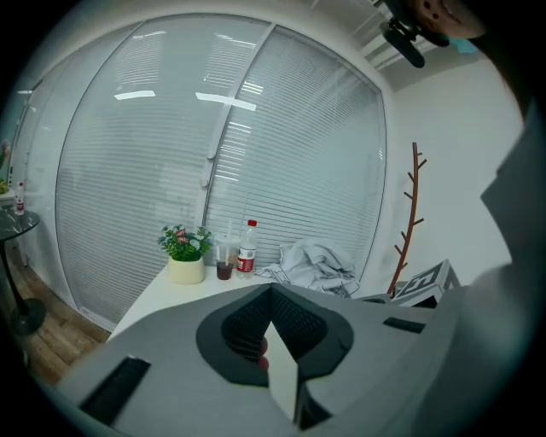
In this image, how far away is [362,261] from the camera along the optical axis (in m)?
0.802

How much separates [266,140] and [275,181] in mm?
181

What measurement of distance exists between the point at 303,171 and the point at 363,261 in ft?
2.590

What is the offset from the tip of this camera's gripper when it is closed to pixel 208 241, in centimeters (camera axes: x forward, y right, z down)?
(31.2, -23.4, 3.0)

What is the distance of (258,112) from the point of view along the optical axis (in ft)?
1.527

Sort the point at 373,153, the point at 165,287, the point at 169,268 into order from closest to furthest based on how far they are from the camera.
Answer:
the point at 165,287, the point at 169,268, the point at 373,153

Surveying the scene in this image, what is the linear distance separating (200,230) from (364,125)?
1.159 metres

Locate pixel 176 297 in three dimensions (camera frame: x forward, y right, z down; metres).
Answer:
(0.265, -0.259, 0.213)

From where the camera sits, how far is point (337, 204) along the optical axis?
2.142 feet

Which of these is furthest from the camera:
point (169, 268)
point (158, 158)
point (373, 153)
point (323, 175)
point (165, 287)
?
point (373, 153)

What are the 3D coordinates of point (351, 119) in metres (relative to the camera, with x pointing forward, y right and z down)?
(0.621, 0.495, -0.623)

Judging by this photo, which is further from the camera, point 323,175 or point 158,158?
point 323,175

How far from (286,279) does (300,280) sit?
5.6 centimetres

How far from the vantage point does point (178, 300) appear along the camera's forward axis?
0.260m

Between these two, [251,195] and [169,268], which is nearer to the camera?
[169,268]

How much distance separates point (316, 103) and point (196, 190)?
739mm

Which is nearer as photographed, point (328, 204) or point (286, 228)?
point (286, 228)

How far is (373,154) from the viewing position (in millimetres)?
709

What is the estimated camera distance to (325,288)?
382 millimetres

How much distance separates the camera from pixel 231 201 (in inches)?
19.34

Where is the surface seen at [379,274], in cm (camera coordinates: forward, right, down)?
(81.8, 86.3, 45.6)

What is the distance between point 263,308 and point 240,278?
0.410 meters

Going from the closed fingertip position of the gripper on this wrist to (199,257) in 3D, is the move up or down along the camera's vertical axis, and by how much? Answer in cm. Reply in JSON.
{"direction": "down", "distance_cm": 7.7}

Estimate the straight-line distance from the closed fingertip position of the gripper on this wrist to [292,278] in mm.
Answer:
397

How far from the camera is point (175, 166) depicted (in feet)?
1.326

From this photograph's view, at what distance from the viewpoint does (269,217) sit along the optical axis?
0.547 metres

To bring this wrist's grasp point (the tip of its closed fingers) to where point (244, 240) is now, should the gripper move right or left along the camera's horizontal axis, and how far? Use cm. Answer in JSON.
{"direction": "left", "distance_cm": 10.7}
